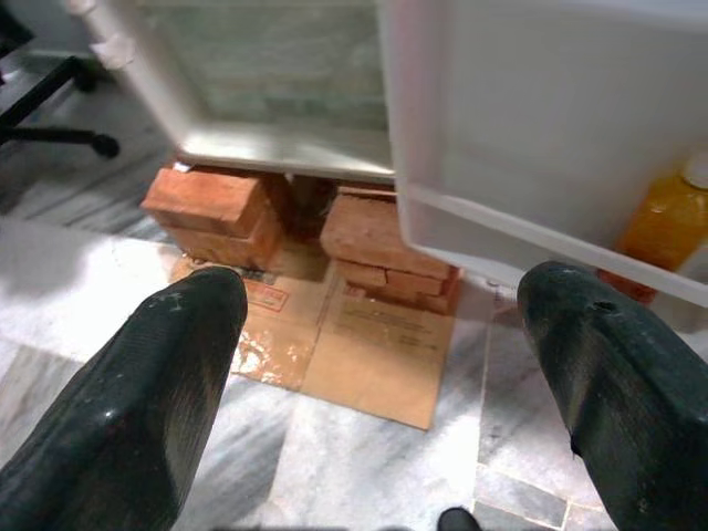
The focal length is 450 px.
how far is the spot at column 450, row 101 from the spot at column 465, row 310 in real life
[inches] 20.3
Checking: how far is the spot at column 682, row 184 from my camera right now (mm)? 373
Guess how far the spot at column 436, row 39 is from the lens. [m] 0.340
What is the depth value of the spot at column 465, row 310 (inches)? 33.0
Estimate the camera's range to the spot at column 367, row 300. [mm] 873
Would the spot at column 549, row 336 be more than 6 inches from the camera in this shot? no
